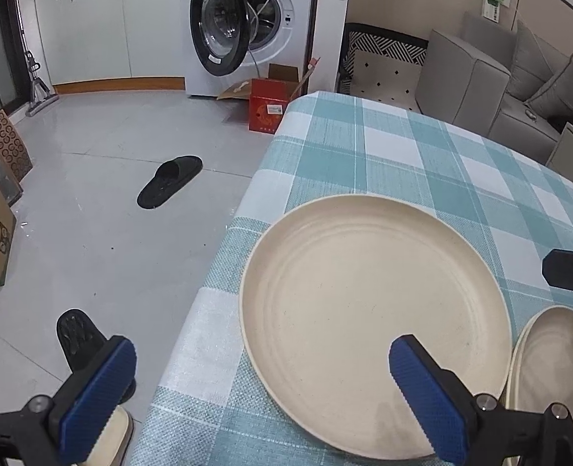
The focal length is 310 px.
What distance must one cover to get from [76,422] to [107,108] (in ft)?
5.83

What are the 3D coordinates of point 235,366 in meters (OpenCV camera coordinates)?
(-0.030, 0.079, 0.167)

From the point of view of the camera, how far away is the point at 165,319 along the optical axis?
2.121ft

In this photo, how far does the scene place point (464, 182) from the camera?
0.34 metres

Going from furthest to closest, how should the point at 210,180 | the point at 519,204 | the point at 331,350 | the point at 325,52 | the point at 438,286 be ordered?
1. the point at 325,52
2. the point at 210,180
3. the point at 519,204
4. the point at 438,286
5. the point at 331,350

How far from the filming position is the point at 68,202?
0.87 m

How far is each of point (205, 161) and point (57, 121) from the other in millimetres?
1092

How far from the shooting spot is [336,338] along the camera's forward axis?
185mm

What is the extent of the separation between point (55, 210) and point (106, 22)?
1.21 meters

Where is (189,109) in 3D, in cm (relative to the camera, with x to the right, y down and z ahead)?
(-46.2, -61.3, 136.0)

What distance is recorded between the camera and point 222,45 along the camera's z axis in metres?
1.16

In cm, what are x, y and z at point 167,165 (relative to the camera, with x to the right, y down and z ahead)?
(-39.0, -22.7, 93.8)

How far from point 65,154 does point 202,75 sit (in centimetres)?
75.7

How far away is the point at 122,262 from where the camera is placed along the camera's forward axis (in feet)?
2.42

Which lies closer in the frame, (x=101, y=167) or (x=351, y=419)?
(x=351, y=419)

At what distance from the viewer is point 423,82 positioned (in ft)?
4.97

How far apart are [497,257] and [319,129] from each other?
0.26 metres

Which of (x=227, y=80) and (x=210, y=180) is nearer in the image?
(x=210, y=180)

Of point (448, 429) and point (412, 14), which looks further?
point (412, 14)

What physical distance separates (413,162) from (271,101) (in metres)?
0.90

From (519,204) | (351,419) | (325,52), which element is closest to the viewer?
(351,419)

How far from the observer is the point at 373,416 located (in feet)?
0.50

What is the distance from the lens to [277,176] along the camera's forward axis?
295mm
